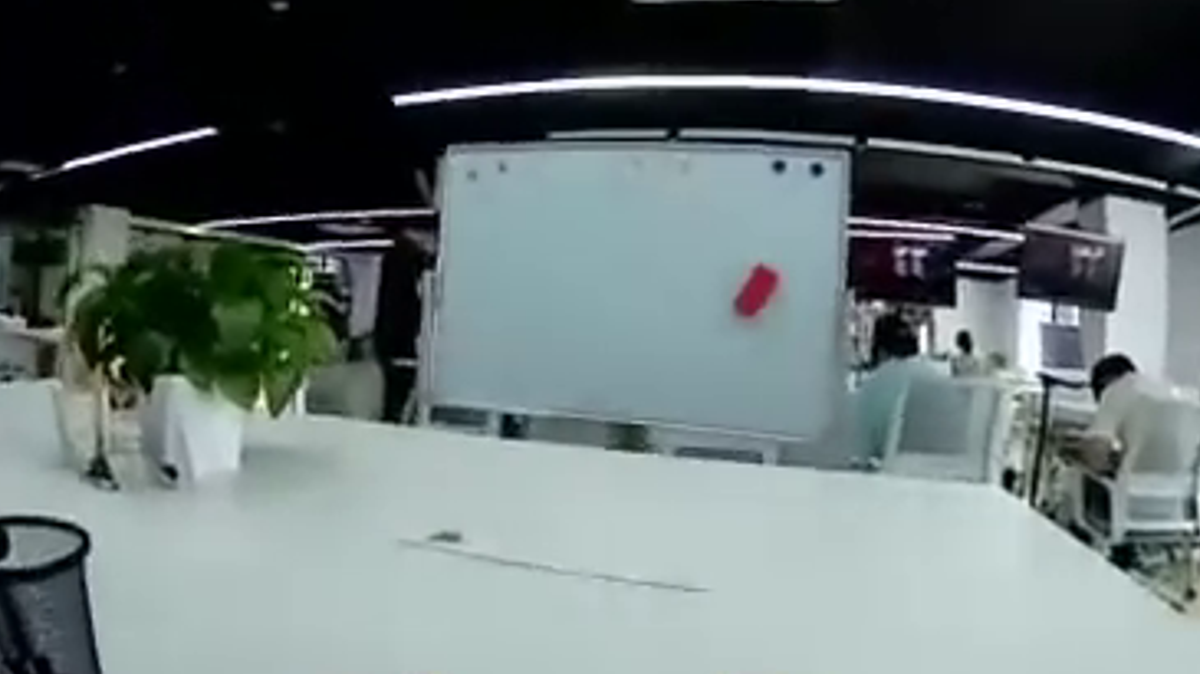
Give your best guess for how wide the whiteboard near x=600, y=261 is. about 0.59 metres
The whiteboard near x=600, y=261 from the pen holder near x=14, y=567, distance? about 1.33 metres
